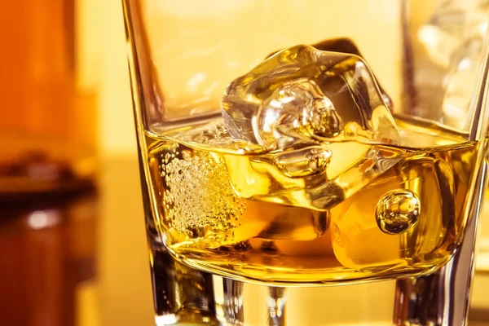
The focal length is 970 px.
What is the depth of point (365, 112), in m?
0.209
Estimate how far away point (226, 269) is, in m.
0.218
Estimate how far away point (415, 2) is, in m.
0.227
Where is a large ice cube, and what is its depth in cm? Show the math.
Pixel: (308, 128)
Opposite edges: (231, 138), (393, 120)
Apparent size = √((393 - 231)² + (138 - 120)²) = 163 px
True size ≈ 3.5 cm
Depth = focal length × true size / apparent size = 970 × 3.5 / 163 = 20.8 cm
